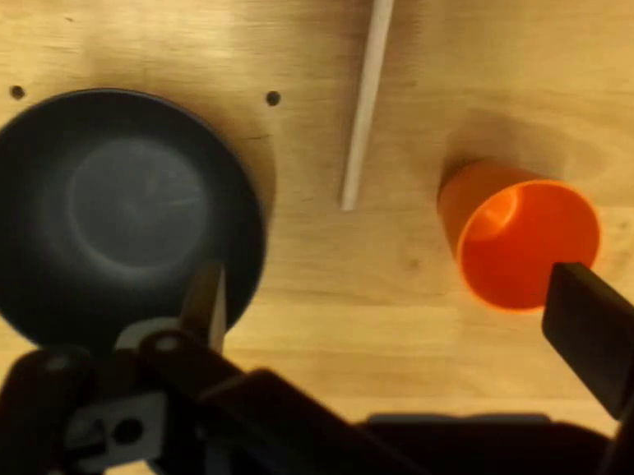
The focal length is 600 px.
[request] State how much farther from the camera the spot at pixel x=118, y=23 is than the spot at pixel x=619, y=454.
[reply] 11.0in
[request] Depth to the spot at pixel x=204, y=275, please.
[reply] 5.6in
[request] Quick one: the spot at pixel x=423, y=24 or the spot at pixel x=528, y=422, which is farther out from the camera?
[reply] the spot at pixel x=423, y=24
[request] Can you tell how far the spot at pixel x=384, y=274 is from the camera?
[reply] 16.9in
